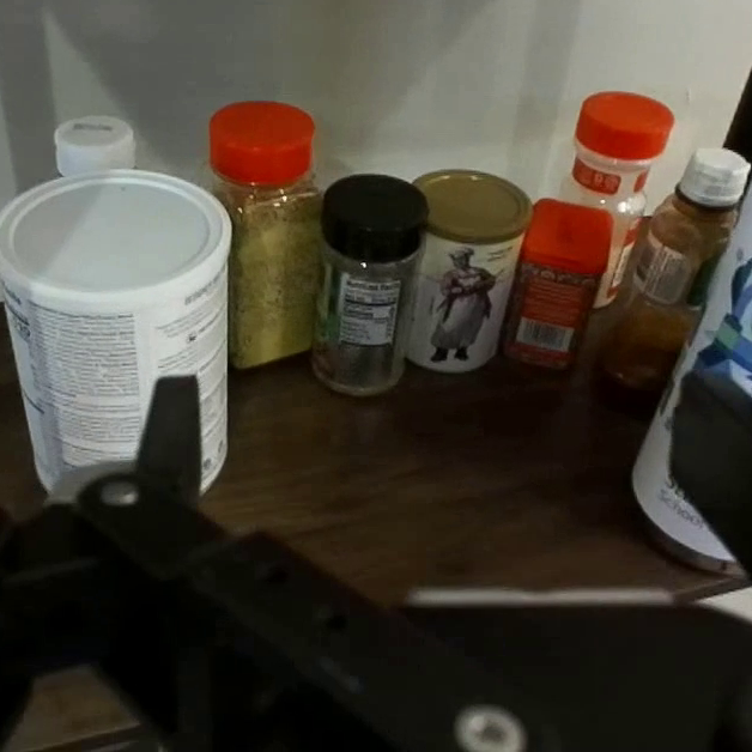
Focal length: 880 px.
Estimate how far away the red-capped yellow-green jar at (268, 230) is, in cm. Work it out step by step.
Actual size: about 15.0 cm
Opposite edges: (258, 100), (278, 360)
Size in the image = sqrt((278 - 258)^2 + (360 - 100)^2) = 261 px
Depth = focal length * actual size / size in the image = 880 * 15.0 / 261 = 50.6 cm
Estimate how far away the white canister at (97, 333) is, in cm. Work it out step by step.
Actual size: about 9.3 cm
Opposite edges: (11, 338), (226, 327)
Size in the image = sqrt((226 - 11)^2 + (338 - 327)^2) = 215 px
Depth = focal length * actual size / size in the image = 880 * 9.3 / 215 = 38.1 cm
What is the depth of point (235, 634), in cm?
8.7
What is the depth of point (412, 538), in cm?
43.5
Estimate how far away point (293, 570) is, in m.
0.09
